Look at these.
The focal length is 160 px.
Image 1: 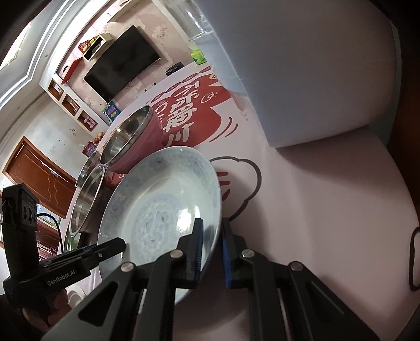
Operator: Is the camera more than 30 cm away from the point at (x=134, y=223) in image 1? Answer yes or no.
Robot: no
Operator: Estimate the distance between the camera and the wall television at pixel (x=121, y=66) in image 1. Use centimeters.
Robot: 144.5
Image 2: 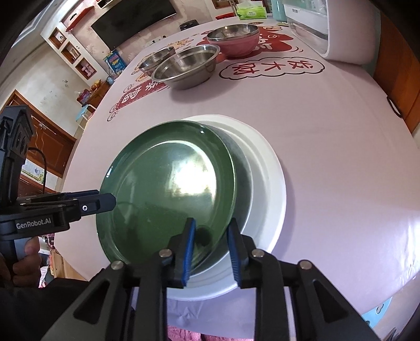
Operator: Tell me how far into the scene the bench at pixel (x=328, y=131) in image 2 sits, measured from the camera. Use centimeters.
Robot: 15.9
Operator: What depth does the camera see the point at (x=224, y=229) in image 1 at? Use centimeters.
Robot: 9.9
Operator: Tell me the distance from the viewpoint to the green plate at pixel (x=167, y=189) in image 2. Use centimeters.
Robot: 16.0
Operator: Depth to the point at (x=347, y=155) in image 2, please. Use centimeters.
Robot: 13.9
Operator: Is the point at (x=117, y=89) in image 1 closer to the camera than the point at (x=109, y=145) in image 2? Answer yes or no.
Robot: no
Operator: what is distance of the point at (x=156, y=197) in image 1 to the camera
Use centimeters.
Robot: 18.4
